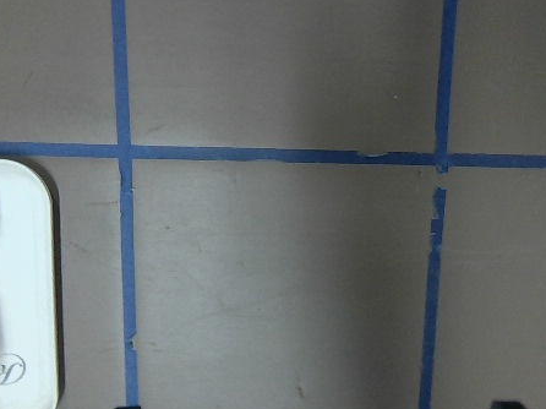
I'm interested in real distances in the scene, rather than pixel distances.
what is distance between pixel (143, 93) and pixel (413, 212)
In the real scene, pixel (143, 93) and pixel (413, 212) are separated by 0.223 meters, point to point.
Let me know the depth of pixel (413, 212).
From the lens, pixel (413, 212) is about 0.441 meters away.
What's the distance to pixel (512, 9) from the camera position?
The z-distance from the camera to pixel (512, 9) is 0.415 meters.
